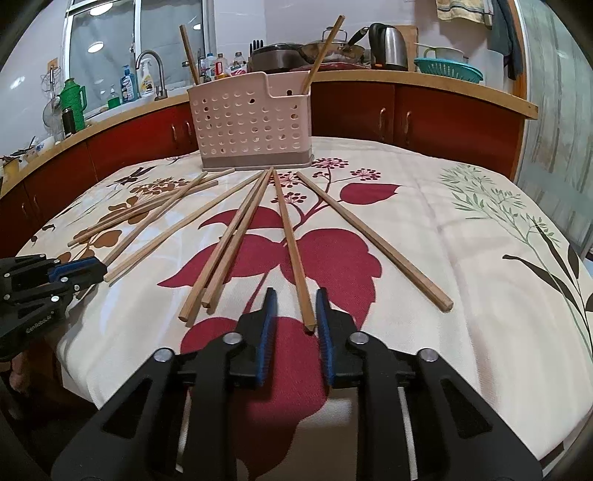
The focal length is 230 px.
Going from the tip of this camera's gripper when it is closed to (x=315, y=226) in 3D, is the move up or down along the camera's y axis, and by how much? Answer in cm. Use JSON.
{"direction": "up", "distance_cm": 4.6}

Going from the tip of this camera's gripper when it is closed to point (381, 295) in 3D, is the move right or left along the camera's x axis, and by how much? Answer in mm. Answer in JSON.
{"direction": "right", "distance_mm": 51}

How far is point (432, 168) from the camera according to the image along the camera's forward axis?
1.027 feet

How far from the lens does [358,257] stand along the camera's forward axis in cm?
15.8

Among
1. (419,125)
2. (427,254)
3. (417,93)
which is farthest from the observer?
(419,125)

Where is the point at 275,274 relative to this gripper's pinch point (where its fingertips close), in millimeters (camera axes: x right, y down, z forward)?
(-16, -12, 23)

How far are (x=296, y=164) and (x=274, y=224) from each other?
0.153 m

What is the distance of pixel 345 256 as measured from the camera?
160 mm

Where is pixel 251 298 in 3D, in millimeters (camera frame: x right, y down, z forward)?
(-28, 37, 136)

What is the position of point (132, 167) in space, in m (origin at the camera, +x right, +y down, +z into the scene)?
(-0.473, -0.206, 0.510)

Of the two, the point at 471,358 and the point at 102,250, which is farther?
the point at 102,250

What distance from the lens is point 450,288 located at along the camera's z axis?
125 millimetres

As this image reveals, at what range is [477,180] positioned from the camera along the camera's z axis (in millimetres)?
277

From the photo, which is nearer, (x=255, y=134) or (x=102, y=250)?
(x=102, y=250)

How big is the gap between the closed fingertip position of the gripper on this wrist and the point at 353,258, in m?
0.053

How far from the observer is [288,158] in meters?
0.315

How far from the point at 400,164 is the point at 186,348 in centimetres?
36.3

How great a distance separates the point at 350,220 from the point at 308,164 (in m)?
0.158

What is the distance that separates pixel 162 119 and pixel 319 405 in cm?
99.2

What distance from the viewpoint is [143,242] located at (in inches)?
7.63

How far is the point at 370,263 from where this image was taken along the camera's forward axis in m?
0.152

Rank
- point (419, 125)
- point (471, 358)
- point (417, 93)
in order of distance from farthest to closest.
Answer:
point (419, 125) → point (417, 93) → point (471, 358)

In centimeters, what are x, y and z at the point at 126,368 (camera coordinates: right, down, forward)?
(-10.1, 7.7, 9.0)

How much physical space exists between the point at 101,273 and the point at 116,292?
0.031 meters

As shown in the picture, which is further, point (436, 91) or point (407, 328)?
point (436, 91)

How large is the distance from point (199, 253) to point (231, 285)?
0.048 metres

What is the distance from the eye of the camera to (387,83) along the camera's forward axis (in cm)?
51.0
